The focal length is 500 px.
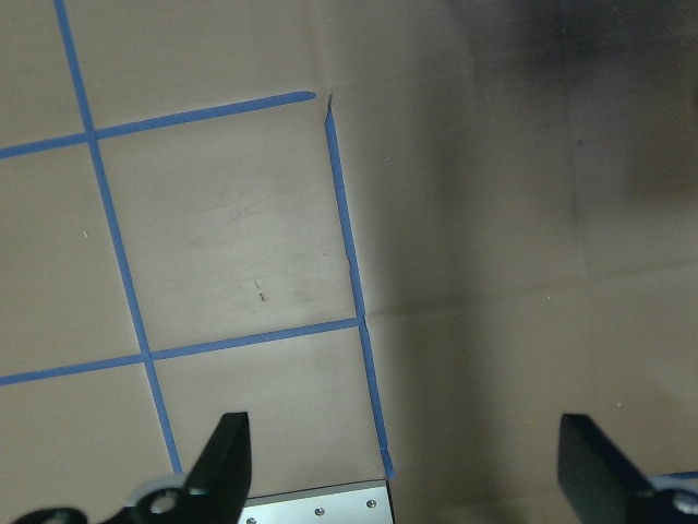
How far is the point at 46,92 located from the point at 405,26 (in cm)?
36.0

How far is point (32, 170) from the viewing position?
1.693 ft

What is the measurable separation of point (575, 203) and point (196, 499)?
495 millimetres

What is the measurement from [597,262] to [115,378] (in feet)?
1.751

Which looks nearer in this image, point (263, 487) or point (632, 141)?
point (632, 141)

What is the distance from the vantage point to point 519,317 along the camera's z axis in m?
0.537

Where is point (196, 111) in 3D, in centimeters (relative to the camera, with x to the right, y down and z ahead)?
(-15.6, -15.0, 50.2)

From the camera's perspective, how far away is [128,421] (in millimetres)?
568

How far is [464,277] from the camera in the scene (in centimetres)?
53.0

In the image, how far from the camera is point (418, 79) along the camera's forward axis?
0.493m

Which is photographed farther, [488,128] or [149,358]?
[149,358]

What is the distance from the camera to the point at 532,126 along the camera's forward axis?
499 millimetres

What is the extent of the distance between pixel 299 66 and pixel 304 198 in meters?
0.128

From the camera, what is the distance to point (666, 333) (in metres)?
0.538

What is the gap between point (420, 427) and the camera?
0.563 metres

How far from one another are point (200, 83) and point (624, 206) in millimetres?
443

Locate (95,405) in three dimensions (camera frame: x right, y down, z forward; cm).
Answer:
(-28.9, 16.0, 56.5)

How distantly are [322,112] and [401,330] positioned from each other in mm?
240

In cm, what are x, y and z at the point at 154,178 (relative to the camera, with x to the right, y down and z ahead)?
(-20.3, -8.6, 51.5)

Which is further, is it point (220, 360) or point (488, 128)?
point (220, 360)

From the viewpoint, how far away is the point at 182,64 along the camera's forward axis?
19.44 inches
